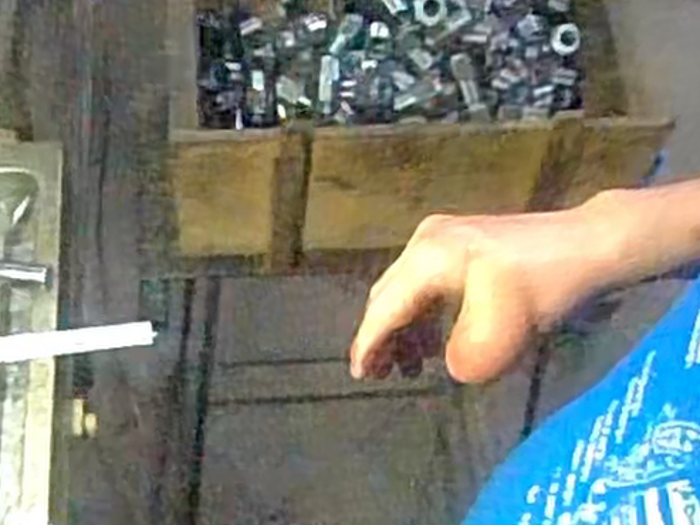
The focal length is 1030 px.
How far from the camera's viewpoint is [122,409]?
787 mm

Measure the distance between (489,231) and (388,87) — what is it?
14.60 inches

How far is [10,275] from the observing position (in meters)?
0.616

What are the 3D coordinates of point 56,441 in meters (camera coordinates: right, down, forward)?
(-0.173, 0.106, 0.592)

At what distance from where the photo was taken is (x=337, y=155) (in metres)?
0.728

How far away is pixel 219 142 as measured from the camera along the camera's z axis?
2.292 feet

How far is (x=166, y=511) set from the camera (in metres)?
0.775

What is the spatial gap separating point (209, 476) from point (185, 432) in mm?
39

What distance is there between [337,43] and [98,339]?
34.2cm

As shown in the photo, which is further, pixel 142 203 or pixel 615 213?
pixel 142 203

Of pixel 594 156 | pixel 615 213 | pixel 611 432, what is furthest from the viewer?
pixel 594 156

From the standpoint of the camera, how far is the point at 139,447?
78.5 cm

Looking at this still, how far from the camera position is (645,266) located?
0.458m

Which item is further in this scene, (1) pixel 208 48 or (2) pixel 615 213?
(1) pixel 208 48

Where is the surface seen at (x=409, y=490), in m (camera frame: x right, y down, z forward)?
(0.047, 0.179, 0.795)

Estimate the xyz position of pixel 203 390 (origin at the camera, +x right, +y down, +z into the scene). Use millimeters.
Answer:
(-116, 103, 805)

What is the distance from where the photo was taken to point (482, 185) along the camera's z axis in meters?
0.769

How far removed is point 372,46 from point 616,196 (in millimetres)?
386

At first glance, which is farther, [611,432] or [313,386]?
[313,386]

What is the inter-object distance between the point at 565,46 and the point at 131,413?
456 mm

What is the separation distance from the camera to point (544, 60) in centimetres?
85.3

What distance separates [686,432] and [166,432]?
55.6cm

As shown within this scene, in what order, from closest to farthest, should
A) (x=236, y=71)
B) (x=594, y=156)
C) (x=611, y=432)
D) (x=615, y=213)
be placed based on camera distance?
(x=611, y=432) → (x=615, y=213) → (x=594, y=156) → (x=236, y=71)
